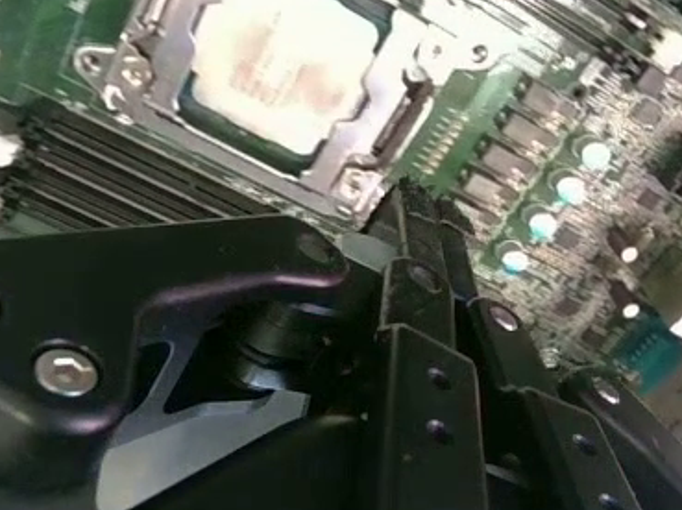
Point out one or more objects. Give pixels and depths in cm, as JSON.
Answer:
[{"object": "cpu", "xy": [267, 50], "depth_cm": 19.9}]

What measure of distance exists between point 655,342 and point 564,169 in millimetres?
73

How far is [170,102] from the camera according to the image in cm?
20.8

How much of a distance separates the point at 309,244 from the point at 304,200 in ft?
0.392

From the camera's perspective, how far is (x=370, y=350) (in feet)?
0.326

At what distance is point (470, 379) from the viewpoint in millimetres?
94

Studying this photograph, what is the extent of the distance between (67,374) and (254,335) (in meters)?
0.039

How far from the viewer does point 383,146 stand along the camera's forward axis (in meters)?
0.216

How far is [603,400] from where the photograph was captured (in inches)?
4.39

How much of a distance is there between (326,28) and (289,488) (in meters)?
0.148

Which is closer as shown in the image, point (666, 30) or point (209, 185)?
point (666, 30)

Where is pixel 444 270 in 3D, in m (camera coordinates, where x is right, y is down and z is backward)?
(0.019, 0.003, -0.131)

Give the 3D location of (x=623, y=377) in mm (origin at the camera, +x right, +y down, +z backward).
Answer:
(102, 44, -259)

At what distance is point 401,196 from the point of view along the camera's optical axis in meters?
0.153

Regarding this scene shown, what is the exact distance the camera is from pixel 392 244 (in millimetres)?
139

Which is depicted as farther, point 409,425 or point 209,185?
point 209,185

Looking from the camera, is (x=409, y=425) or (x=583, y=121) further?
(x=583, y=121)

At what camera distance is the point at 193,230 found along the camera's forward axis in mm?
100
